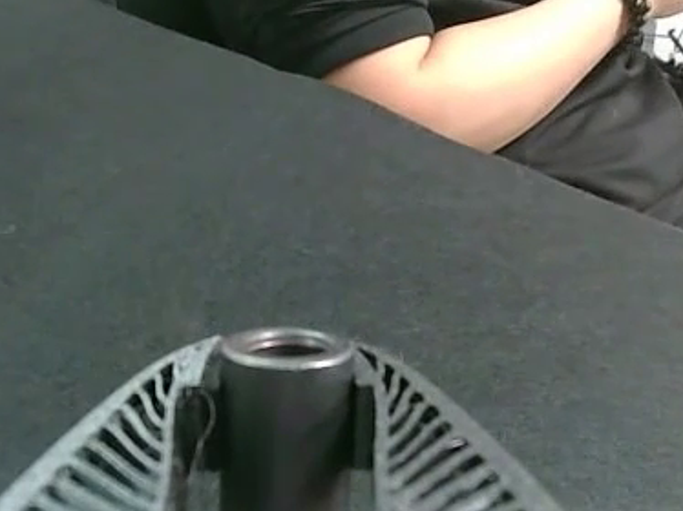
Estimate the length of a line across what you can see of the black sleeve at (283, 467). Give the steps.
Actual span: about 2.0 cm
Endpoints: (215, 465), (350, 469)
Apparent span = sqrt((350 - 215)^2 + (469 - 465)^2) = 135 px
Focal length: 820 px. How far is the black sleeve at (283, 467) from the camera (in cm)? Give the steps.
Distance = focal length * actual span / apparent span = 820 * 2.0 / 135 = 12.1 cm
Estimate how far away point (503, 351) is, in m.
0.308
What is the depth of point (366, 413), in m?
0.120
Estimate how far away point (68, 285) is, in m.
0.306
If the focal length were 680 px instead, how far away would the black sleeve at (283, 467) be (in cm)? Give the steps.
Distance = focal length * actual span / apparent span = 680 * 2.0 / 135 = 10.1 cm
